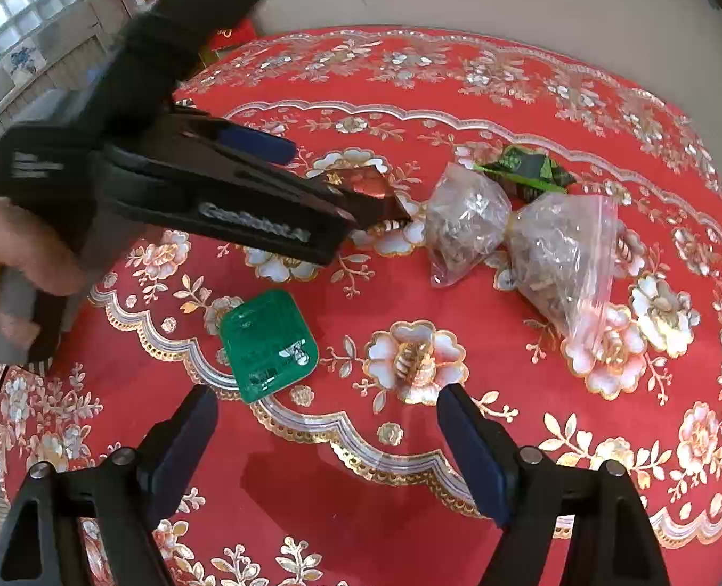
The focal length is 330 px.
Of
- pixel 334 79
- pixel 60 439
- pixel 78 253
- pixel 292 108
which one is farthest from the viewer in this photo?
pixel 334 79

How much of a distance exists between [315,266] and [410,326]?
0.220ft

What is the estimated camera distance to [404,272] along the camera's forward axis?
18.4 cm

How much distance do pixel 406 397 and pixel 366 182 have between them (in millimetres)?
121

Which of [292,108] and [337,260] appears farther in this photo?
[292,108]

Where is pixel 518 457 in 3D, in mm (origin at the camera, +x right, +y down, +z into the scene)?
(43, 43, 73)

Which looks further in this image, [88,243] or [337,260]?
[337,260]

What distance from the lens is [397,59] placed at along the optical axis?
338 millimetres

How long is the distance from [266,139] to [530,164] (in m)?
0.168

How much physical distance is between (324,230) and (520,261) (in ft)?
0.337

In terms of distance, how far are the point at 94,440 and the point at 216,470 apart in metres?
0.105

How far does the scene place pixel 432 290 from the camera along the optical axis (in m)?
0.177

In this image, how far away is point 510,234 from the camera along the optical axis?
0.512 ft

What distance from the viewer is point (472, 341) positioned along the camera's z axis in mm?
160

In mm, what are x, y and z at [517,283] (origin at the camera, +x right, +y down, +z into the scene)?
(82, -5, 158)

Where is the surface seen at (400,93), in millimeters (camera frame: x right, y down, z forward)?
(45, -201, 287)

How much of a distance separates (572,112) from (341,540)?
0.402 metres

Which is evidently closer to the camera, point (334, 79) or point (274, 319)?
point (274, 319)

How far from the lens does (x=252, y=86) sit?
13.87 inches

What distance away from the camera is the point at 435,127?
250mm

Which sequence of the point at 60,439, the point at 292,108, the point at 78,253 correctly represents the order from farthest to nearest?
the point at 292,108
the point at 60,439
the point at 78,253

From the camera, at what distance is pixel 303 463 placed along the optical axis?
0.140 meters

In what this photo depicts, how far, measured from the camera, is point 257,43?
18.89 inches
